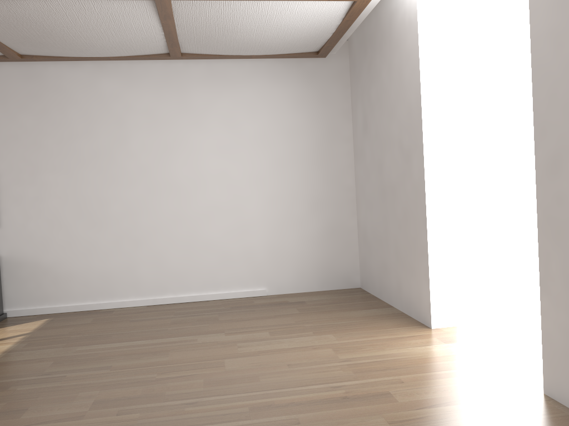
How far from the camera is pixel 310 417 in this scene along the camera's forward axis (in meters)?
2.22

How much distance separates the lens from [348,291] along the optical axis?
5.04 meters

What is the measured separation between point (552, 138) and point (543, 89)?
23cm

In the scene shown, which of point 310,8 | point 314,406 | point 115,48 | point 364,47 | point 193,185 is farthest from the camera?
point 193,185

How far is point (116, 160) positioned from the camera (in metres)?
4.81

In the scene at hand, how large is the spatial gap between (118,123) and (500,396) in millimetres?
4015

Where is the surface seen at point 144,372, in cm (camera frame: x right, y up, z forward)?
(-83, -95, 294)

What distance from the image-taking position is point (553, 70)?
2.15 m

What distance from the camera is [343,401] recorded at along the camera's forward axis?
2370 millimetres

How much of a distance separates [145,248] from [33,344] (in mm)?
1442

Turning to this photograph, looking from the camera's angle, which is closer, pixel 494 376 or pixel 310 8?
pixel 494 376

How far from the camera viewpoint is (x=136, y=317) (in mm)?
4408

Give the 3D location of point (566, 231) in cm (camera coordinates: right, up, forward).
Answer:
(122, -8, 213)

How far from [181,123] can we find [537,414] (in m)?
3.91

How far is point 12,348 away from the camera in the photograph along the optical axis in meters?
3.62

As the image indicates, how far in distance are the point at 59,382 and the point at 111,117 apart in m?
2.75

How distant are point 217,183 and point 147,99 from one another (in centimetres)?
106

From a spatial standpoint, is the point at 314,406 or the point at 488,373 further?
the point at 488,373

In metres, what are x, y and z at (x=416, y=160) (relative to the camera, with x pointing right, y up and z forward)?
(0.97, 0.39, 3.62)

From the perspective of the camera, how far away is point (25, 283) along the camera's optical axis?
15.5 ft

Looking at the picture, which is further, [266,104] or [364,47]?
[266,104]

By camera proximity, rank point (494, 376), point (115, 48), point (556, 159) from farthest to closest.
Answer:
point (115, 48), point (494, 376), point (556, 159)

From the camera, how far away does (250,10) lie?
3535 mm
